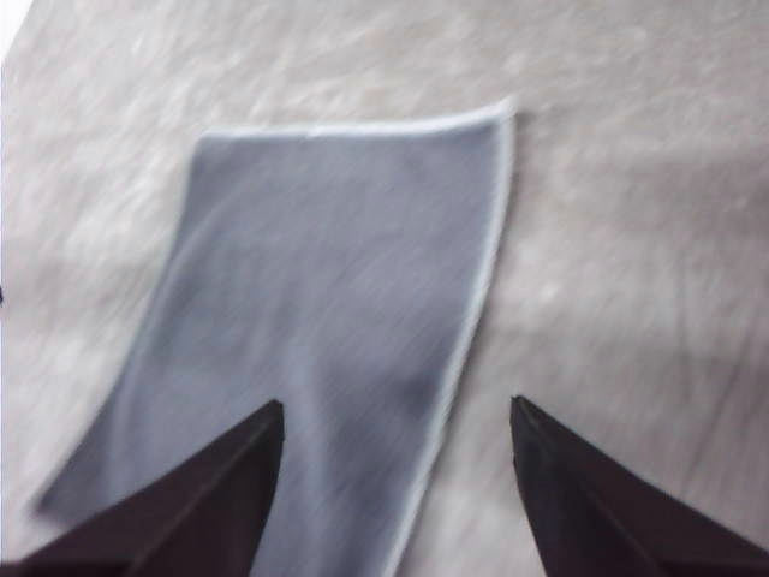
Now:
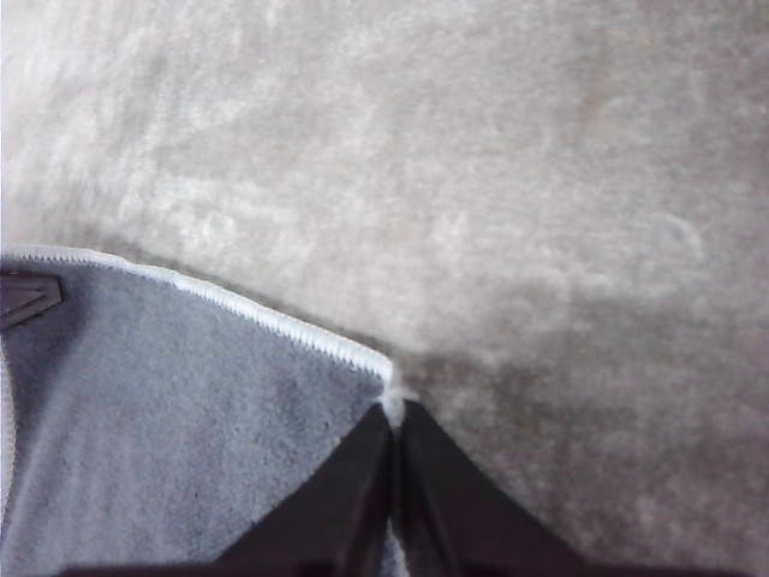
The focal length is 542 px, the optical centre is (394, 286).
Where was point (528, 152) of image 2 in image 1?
[561, 14]
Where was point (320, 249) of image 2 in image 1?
[429, 90]
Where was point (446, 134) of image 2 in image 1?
[512, 16]
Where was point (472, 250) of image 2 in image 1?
[531, 64]
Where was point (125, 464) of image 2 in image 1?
[274, 247]
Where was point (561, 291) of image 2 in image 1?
[582, 67]
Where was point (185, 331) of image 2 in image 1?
[324, 159]
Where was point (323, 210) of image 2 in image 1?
[431, 71]
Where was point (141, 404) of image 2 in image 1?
[286, 210]
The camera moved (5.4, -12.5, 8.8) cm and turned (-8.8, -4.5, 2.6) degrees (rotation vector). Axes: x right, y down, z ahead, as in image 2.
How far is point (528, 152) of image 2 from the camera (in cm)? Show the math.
Same point in image 1: (561, 14)
Lens distortion: small
Corrected for the turn = (561, 14) rotated by (8.8, 4.5, -2.6) degrees = (612, -120)
Disparity in y = -120 − 152 = -272 px
Pixels from centre = -120 − 286 = -406 px
Depth = (focal length × move down − pixels from centre × move ahead) ÷ disparity = (542 × (-12.5) − (-406) × 8.8) ÷ (-272) = (-6775 − (-3572.8)) ÷ (-272) = -3202.2 ÷ (-272) = 11.8 cm
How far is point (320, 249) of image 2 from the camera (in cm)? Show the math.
Same point in image 1: (429, 90)
Lens distortion: small
Corrected for the turn = (429, 90) rotated by (8.8, 4.5, -2.6) degrees = (465, -15)
Disparity in y = -15 − 249 = -264 px
Pixels from centre = -15 − 286 = -301 px
Depth = (focal length × move down − pixels from centre × move ahead) ÷ disparity = (542 × (-12.5) − (-301) × 8.8) ÷ (-264) = (-6775 − (-2648.8)) ÷ (-264) = -4126.2 ÷ (-264) = 15.6 cm
